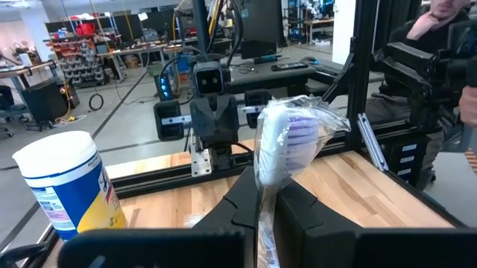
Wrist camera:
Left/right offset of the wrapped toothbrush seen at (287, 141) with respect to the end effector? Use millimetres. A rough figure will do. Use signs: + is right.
+5

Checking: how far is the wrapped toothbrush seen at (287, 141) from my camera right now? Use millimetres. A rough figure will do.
79

